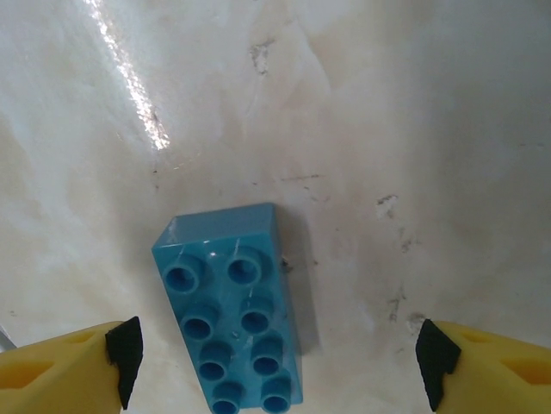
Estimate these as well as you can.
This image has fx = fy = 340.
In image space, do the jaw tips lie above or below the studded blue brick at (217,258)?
below
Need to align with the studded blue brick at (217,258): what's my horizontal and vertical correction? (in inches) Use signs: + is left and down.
(0.6, -0.9)
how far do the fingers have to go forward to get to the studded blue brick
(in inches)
0.3
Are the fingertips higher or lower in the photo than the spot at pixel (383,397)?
higher
